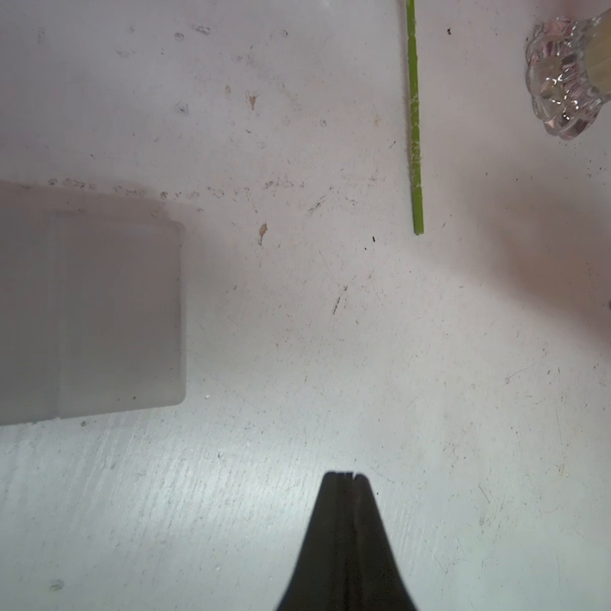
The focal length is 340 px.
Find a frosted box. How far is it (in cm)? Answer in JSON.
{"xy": [12, 312], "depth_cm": 11.4}
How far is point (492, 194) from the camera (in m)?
0.258
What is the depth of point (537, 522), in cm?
29.1
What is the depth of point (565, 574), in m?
0.313
